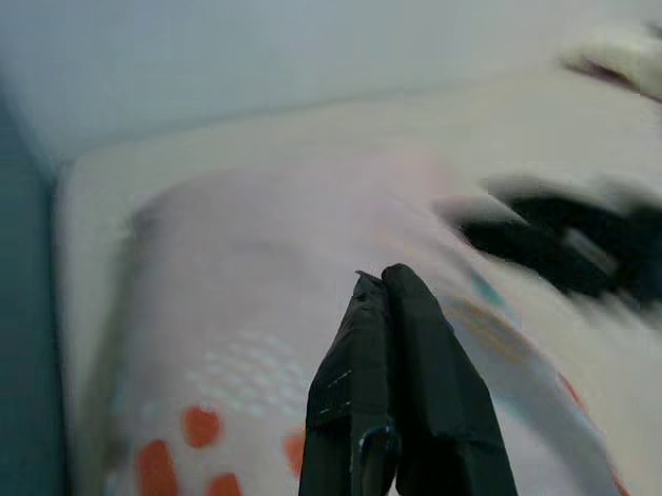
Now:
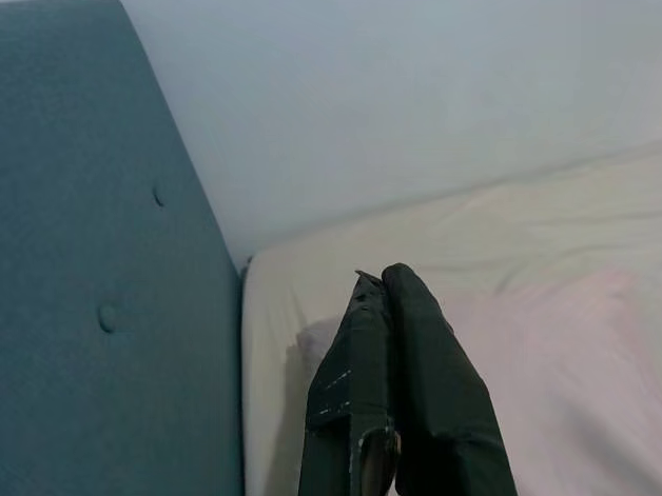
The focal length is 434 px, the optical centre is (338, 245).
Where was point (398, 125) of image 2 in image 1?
[247, 24]
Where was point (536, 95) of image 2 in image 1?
[378, 18]
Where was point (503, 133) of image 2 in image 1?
[348, 51]
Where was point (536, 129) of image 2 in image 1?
[377, 53]
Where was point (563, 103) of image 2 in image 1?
[401, 32]
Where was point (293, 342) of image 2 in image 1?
[125, 240]
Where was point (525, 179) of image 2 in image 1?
[367, 103]
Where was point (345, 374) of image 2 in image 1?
on the gripper
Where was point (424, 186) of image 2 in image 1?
[272, 96]
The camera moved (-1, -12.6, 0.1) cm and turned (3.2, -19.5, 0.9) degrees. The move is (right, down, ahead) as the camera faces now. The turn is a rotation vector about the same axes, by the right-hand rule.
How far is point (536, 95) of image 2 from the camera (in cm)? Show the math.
In image 1: (378, 18)
Lens distortion: small
With the camera's turn undone = (378, 18) rotated by (-3.2, 19.5, -0.9) degrees = (531, 27)
Disparity in y = 27 - 95 = -68 px
Pixels from centre = 27 - 245 = -218 px
Depth = (focal length · move down - pixels from centre · move ahead) / disparity = (434 · (-12.6) - (-218) · 0.1) / (-68) = (-5468.4 - (-21.8)) / (-68) = -5446.6 / (-68) = 80.1 cm
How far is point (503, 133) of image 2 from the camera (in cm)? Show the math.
In image 1: (348, 51)
Lens distortion: small
With the camera's turn undone = (348, 51) rotated by (-3.2, 19.5, -0.9) degrees = (498, 66)
Disparity in y = 66 - 133 = -67 px
Pixels from centre = 66 - 245 = -179 px
Depth = (focal length · move down - pixels from centre · move ahead) / disparity = (434 · (-12.6) - (-179) · 0.1) / (-67) = (-5468.4 - (-17.9)) / (-67) = -5450.5 / (-67) = 81.4 cm
